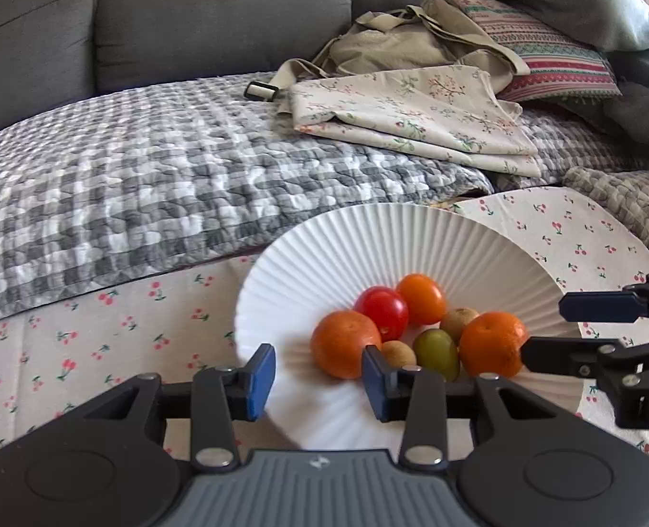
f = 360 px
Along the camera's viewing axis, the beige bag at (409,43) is 52.0 centimeters out.
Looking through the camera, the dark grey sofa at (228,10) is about 55.5 centimeters away.
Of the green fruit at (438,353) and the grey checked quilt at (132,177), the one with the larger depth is the grey checked quilt.
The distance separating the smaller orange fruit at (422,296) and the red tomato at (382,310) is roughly 3.2 centimeters.
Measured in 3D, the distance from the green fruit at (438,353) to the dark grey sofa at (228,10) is 70.9 centimeters.
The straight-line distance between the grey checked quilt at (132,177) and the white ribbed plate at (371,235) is 20.6 centimeters.
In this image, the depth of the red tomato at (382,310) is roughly 20.0 centimeters.
